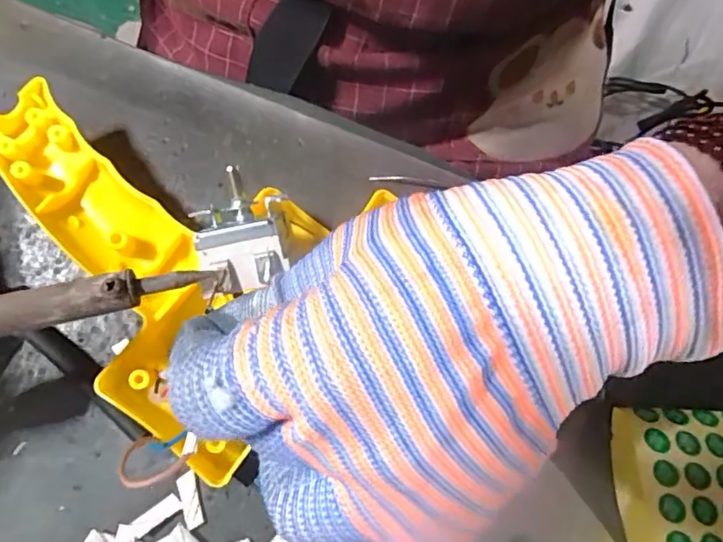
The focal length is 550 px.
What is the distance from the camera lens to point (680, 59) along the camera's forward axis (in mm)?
1151

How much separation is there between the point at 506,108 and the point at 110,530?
306mm

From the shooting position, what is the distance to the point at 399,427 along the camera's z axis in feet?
0.388

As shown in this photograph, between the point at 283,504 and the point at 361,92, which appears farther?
the point at 361,92

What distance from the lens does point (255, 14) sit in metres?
0.291

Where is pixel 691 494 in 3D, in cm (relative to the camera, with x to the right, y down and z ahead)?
(11.9, 8.1, 20.0)

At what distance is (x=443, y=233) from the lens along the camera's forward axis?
12.6cm

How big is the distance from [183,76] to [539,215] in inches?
7.71

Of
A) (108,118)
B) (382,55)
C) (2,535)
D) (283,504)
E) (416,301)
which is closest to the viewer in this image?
(416,301)

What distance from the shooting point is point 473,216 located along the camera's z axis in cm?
12.9

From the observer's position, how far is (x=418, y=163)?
25.1 centimetres

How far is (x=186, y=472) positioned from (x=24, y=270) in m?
0.110

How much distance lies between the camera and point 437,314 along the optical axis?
11.7 cm

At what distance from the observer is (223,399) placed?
121mm

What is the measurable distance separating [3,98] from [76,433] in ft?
0.512

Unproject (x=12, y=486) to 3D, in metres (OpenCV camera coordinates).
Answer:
(-0.137, 0.085, 0.217)

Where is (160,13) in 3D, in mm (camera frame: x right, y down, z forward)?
(-138, -176, 376)

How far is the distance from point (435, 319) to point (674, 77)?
1.289m

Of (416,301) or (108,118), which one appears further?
(108,118)

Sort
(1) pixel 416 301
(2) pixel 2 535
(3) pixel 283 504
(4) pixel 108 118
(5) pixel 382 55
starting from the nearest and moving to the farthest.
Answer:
1. (1) pixel 416 301
2. (3) pixel 283 504
3. (2) pixel 2 535
4. (4) pixel 108 118
5. (5) pixel 382 55

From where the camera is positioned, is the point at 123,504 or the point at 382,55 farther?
the point at 382,55

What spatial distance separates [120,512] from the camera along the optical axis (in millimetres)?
215
